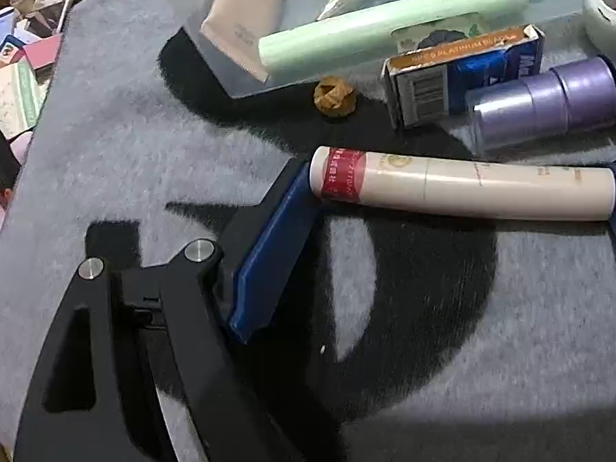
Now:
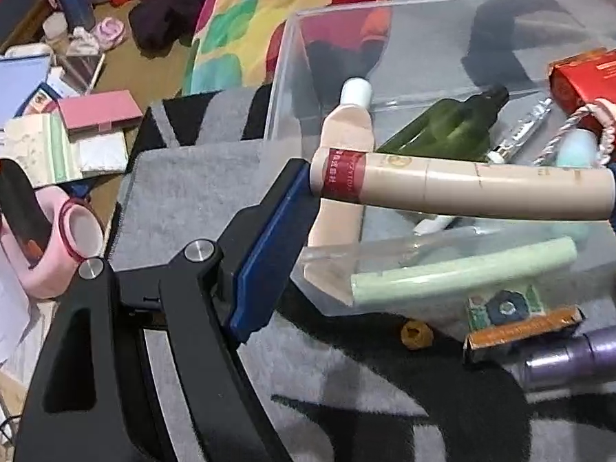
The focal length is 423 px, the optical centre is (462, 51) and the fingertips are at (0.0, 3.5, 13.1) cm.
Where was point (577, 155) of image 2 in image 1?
out of view
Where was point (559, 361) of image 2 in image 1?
[520, 105]
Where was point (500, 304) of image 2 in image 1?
[435, 41]
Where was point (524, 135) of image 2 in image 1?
out of view
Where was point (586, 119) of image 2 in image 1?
out of view
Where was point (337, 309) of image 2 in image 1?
[247, 87]
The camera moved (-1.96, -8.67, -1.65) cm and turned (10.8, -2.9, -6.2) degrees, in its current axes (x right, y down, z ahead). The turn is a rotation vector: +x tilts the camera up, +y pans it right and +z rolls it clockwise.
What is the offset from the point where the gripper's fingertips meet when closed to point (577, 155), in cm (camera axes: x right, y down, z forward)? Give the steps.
In image 1: out of view, so can't triangulate
Estimated depth ≈ 23.3 cm
Right of the camera ≈ 6.6 cm
Down from the camera ≈ 6.0 cm
Offset = (right, down, depth) - fingertips = (6.6, 6.0, 23.3) - (0.0, 3.5, 13.1) = (6.6, 2.5, 10.2) cm
If I closed now, would that point be between the fingertips? no
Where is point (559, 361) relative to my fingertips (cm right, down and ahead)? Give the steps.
In image 1: (520, 105)
Lens distortion: too large to triangulate
Estimated depth ≈ 13.5 cm
Right of the camera ≈ 4.0 cm
Down from the camera ≈ 12.6 cm
Offset = (right, down, depth) - fingertips = (4.0, 12.6, 13.5) - (0.0, 3.5, 13.1) = (4.0, 9.1, 0.4) cm
If I closed now, would that point be between the fingertips? no
